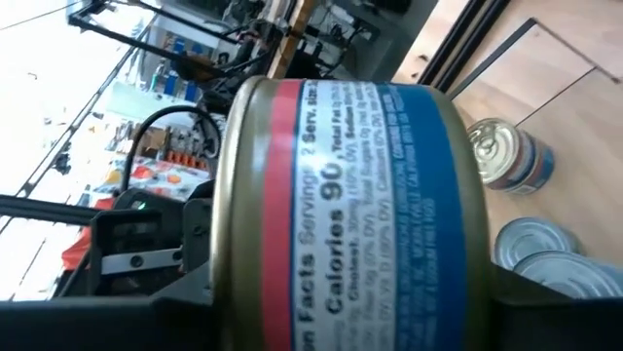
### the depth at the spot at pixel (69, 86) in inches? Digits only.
123.0

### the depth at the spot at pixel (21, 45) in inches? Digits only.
118.5

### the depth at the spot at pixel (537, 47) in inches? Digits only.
19.5

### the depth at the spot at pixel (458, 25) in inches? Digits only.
25.5

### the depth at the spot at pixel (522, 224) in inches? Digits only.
15.3

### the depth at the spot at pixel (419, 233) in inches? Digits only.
2.4

